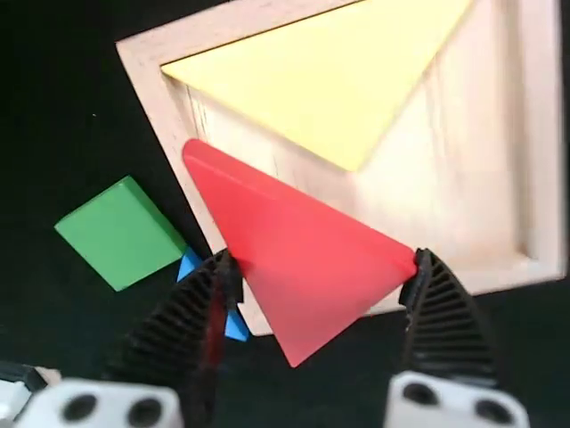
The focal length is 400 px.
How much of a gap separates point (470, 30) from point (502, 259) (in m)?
0.089

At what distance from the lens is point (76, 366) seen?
7.85 inches

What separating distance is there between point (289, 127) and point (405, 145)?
0.134 ft

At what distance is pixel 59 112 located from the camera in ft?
0.456

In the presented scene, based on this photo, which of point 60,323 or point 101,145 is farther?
point 60,323

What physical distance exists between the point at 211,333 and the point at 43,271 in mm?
114

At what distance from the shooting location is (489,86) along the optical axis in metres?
0.131

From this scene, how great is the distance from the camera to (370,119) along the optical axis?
134 mm

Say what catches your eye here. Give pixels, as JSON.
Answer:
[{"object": "red triangle", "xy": [294, 236]}]

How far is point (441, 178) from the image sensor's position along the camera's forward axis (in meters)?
0.146

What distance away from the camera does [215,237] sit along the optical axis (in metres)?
0.156

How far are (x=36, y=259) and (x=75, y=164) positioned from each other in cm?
5.0

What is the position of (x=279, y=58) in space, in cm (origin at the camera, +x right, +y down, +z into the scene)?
(0.0, -4.6, 12.6)

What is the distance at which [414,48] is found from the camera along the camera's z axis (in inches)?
4.92

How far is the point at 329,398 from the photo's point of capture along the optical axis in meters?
0.206

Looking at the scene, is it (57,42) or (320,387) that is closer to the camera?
(57,42)

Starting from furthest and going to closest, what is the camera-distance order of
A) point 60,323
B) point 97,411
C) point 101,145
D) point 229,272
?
point 60,323, point 101,145, point 229,272, point 97,411

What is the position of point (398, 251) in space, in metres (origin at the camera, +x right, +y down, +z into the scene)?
(0.034, 0.013, 0.117)
